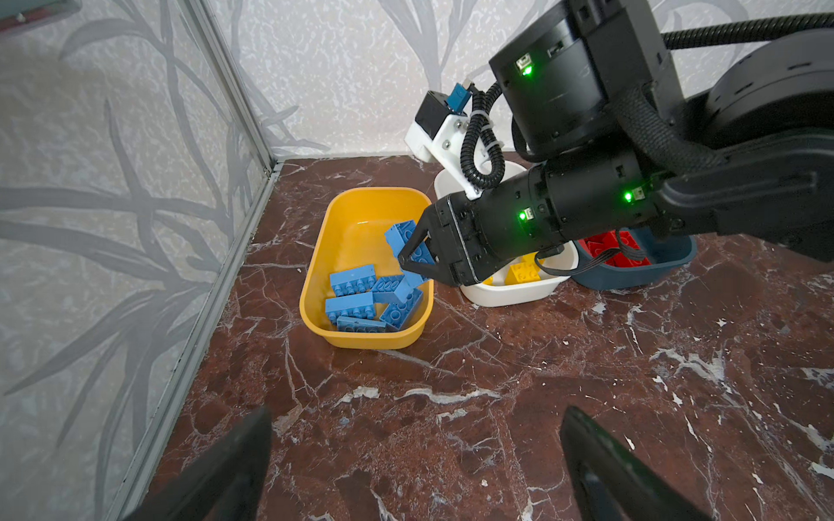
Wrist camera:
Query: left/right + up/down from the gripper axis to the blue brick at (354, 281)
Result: Left 81mm, down 123mm
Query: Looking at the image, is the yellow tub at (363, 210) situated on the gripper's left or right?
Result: Left
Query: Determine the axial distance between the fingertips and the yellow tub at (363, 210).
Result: 429mm
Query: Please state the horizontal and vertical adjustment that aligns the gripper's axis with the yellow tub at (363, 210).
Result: Left 84mm, down 69mm
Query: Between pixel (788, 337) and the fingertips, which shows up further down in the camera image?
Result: The fingertips
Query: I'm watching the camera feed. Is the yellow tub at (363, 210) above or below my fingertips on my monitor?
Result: Above
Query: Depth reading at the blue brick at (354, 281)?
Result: 413mm
